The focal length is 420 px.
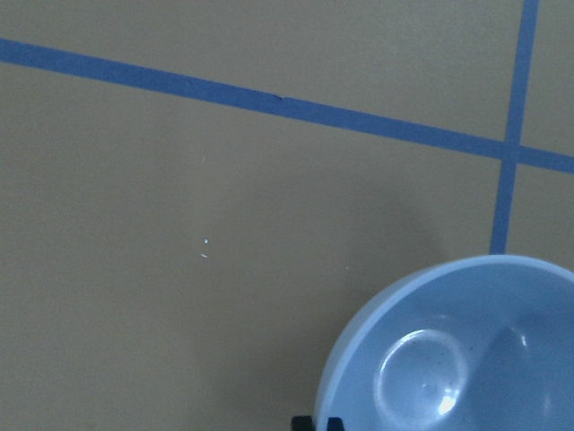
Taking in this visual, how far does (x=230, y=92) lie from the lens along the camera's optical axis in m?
0.196

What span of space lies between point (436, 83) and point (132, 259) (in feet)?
0.578

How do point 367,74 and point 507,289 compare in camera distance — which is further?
point 367,74

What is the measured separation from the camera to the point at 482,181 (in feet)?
0.737

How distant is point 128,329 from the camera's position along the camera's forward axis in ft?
0.620

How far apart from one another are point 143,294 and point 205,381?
5.0 cm

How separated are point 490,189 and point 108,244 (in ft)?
0.643

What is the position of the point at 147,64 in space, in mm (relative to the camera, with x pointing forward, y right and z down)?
(189, -63, -69)

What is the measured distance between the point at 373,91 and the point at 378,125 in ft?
0.057

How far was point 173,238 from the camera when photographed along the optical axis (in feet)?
0.631

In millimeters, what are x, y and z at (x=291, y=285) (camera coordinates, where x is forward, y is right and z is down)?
(204, 2, 33)

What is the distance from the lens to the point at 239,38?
7.76 inches

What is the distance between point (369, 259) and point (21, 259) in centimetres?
16.1

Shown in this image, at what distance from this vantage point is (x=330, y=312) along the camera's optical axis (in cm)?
20.9

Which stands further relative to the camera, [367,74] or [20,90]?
[367,74]

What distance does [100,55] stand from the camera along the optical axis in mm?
185

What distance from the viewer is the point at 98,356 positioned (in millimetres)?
187

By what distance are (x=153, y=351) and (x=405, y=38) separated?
198mm

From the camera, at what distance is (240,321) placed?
199mm

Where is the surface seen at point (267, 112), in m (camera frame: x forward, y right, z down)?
(0.200, -0.009, -0.050)
